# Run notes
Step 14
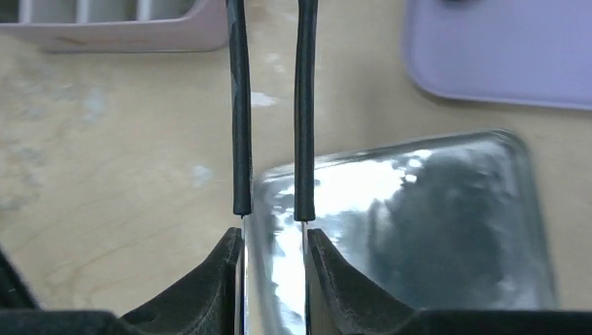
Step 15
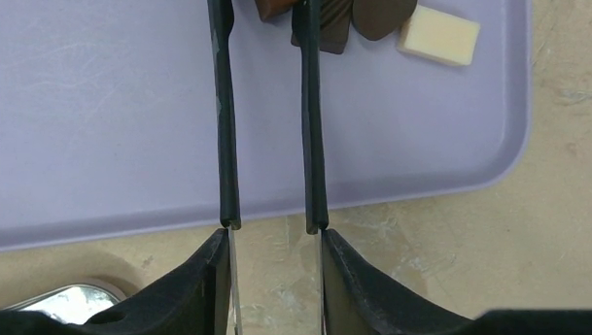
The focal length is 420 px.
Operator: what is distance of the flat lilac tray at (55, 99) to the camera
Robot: 19.5 cm from the camera.
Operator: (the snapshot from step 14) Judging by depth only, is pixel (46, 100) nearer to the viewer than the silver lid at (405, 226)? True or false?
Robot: false
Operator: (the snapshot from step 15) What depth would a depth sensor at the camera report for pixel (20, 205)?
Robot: It's 19.5 cm away.
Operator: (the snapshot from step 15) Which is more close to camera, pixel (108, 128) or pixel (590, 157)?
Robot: It's pixel (108, 128).
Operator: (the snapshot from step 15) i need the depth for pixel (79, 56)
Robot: Pixel (79, 56) sits about 19.5 cm away.
